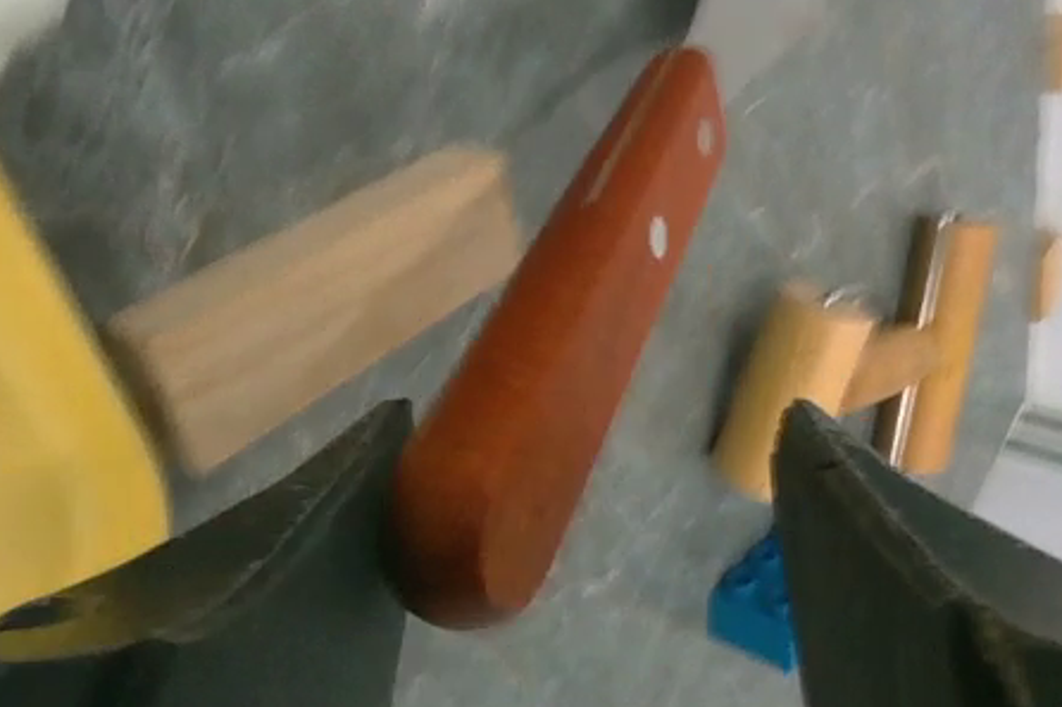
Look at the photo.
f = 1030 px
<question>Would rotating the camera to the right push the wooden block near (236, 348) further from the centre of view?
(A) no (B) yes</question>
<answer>B</answer>
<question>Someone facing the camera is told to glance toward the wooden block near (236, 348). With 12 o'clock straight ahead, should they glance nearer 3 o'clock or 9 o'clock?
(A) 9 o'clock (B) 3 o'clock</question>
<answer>B</answer>
